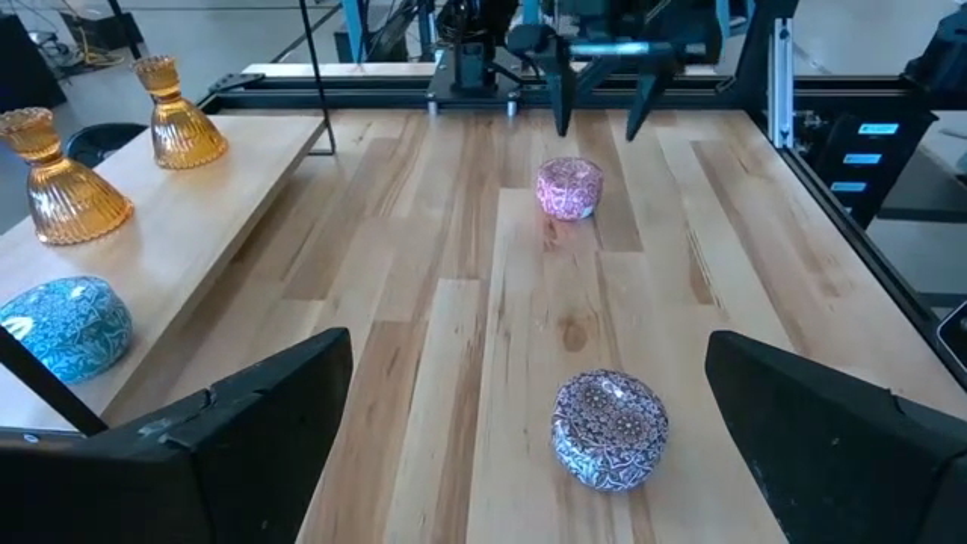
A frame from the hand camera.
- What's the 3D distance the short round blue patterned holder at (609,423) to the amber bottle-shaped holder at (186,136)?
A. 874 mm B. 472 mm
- B
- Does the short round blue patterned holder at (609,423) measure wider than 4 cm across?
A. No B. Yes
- B
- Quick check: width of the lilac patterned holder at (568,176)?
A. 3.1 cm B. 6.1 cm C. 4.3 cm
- B
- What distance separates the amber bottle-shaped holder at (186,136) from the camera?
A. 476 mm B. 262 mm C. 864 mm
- A
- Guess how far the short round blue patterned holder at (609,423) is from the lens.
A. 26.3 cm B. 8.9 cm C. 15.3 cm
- A
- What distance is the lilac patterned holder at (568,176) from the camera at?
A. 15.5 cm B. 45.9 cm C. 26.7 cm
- B
